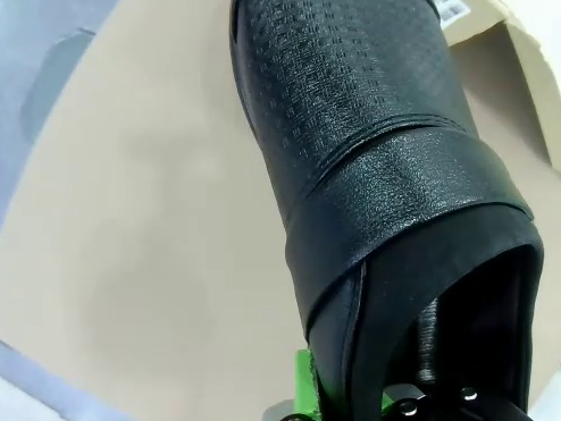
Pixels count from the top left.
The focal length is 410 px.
The shoe at (x=366, y=132) and point (x=167, y=176): how much farther off is the second one? Measure in centimeters. Reply in plain English. My estimate is 22.0cm.
In three-dimensional space, how far apart are the shoe at (x=366, y=132) and point (x=167, y=176)? Measure in centimeters. Reply in plain English. roughly 24.7cm
how much further back is point (x=535, y=346) compared to point (x=201, y=157)
Measure in centimeters. Reply in plain English. 6.3cm behind.
Does the camera see point (x=86, y=64) from a shorter distance than point (x=253, y=72)? (Y/N) N.
Looking at this photo, what's the depth of point (x=367, y=49)? Measure in centimeters. Reply in plain English. It's roughly 11.2cm from the lens.
what depth is point (x=314, y=407) at
Measure in centimeters. Reply in plain English. It's roughly 10.8cm from the lens.
Can you measure point (x=367, y=49) to point (x=201, y=157)? Measure in centimeters. Reply in plain English. Somewhere around 22.7cm.
In three-dimensional space, how far apart are point (x=314, y=407) and point (x=535, y=346)? Measure in centimeters. Reply in plain English. roughly 40.5cm
